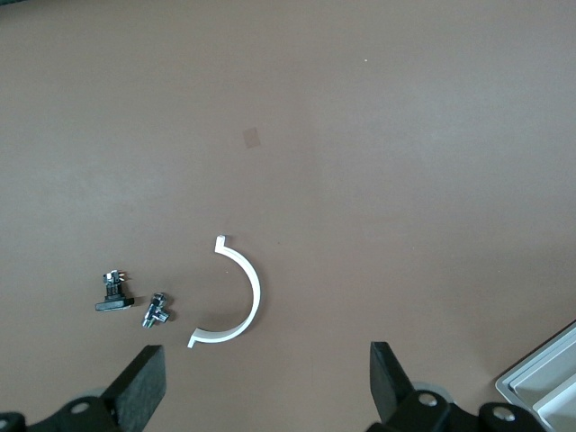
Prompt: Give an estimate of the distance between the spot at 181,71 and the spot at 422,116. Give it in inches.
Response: 15.2 inches

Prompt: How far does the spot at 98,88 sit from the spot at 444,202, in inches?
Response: 23.1 inches

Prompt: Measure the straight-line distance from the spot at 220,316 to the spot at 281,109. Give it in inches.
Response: 13.9 inches

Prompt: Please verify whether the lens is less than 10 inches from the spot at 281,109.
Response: no

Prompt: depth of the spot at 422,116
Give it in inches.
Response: 21.1 inches

